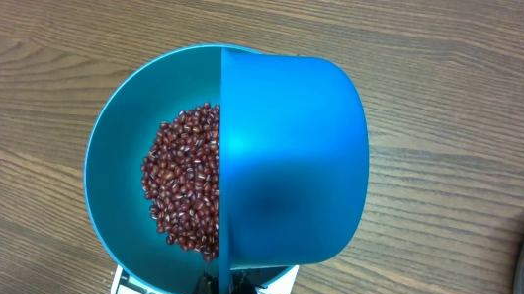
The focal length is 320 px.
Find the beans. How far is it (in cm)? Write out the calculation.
Location: (181, 183)
Opposite edges: (180, 112), (180, 247)
Size in pixels = 247 - 112 = 135 px
Real size ≈ 10.9 cm
Depth = focal length · real size / size in pixels = 320 · 10.9 / 135 = 25.8 cm
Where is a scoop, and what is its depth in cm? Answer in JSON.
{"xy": [290, 159], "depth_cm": 9.0}
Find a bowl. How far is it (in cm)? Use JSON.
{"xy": [118, 187], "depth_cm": 24.6}
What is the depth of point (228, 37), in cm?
32.5
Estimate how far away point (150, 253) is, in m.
0.23
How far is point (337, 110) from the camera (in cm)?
9.5
